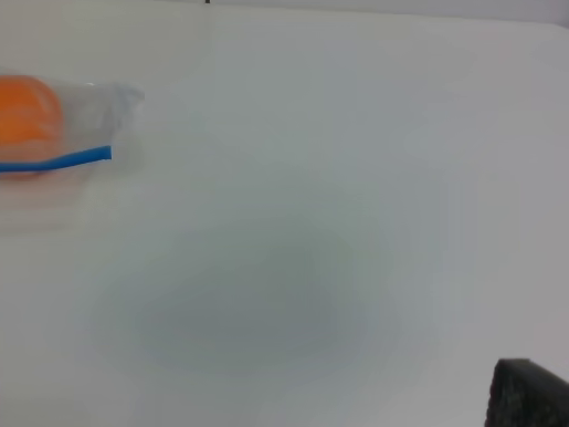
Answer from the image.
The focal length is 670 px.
The horizontal offset in the image from the tool tip to the orange near (x=10, y=113) is 136 mm to the left.
The along-axis distance from the fingertips to the orange near (x=10, y=113) works out to 375 mm.
